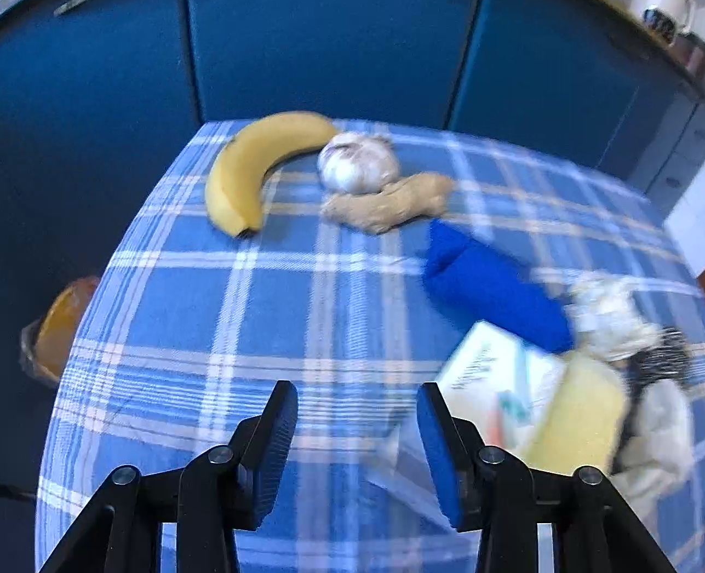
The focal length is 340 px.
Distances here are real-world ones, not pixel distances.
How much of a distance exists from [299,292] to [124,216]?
1.551ft

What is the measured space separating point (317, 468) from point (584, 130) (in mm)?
782

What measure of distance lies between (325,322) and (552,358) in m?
0.118

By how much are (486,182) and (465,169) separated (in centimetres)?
2.2

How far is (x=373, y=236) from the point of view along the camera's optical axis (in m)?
0.211

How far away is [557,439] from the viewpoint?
0.390ft

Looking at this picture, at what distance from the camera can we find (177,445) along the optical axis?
4.96 inches

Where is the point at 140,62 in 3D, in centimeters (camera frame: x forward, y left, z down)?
(29.3, 26.8, -28.7)

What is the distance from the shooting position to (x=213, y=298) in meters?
0.176

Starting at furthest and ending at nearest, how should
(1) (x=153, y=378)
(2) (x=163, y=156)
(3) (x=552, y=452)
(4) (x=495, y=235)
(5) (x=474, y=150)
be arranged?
(2) (x=163, y=156)
(5) (x=474, y=150)
(4) (x=495, y=235)
(1) (x=153, y=378)
(3) (x=552, y=452)

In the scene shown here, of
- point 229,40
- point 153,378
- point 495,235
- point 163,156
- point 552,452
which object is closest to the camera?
point 552,452

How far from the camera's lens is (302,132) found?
245 mm

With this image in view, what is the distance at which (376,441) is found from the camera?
0.137 m

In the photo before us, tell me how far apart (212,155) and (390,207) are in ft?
0.561

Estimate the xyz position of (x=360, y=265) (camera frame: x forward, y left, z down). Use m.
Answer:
(0.196, -0.005, -0.012)

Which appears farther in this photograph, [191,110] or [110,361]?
[191,110]

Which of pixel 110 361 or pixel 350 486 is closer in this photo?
pixel 350 486

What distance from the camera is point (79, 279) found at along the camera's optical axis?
528mm

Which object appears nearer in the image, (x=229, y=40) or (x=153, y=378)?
(x=153, y=378)

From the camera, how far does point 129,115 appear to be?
345 mm

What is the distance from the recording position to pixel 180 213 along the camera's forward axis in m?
0.215

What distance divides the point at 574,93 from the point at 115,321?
2.456ft

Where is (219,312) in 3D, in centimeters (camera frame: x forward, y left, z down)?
(17.0, 7.1, 1.3)
